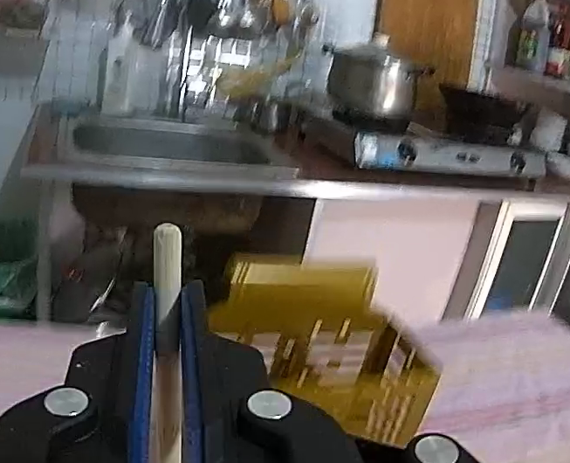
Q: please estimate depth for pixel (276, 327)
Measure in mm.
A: 363
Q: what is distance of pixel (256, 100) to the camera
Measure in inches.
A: 61.0
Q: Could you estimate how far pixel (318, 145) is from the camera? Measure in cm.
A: 142.3
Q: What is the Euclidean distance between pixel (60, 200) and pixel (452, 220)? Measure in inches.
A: 39.4
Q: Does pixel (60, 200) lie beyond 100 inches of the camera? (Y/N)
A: N.
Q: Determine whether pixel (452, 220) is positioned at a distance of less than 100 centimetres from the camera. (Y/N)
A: N.
